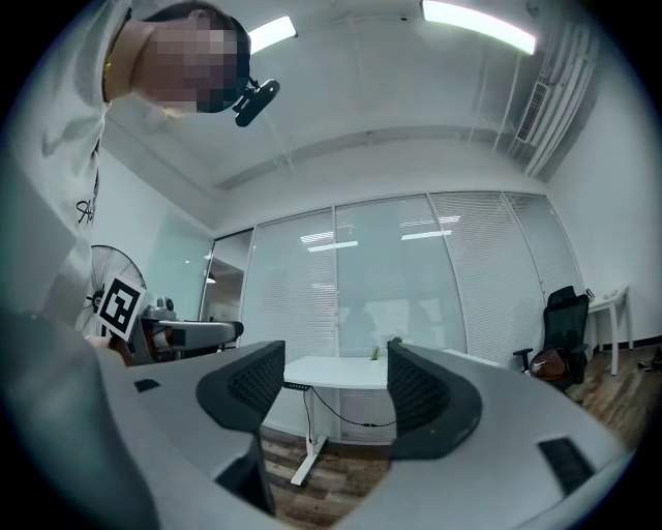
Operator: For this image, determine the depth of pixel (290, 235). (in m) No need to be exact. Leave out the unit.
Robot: 1.7
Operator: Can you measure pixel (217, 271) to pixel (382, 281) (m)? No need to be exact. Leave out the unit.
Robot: 2.1
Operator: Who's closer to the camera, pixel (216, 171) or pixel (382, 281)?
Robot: pixel (382, 281)
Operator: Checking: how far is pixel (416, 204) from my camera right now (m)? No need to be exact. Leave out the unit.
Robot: 1.5
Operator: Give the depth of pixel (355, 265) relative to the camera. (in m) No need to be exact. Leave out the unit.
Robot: 1.4
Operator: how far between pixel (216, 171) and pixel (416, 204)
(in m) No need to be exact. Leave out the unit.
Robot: 2.9
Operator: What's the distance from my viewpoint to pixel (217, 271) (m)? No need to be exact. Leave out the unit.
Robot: 1.9
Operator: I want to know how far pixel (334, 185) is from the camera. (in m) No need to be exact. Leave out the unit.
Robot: 1.8
